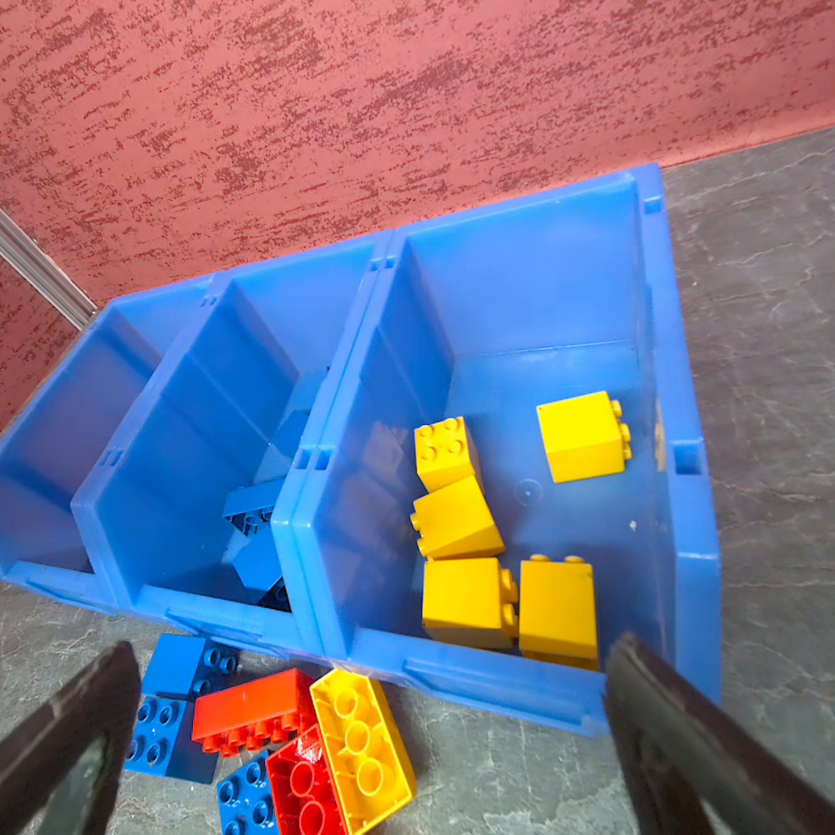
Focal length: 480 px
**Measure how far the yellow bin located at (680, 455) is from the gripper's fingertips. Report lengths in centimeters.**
It measures 12.7 centimeters.

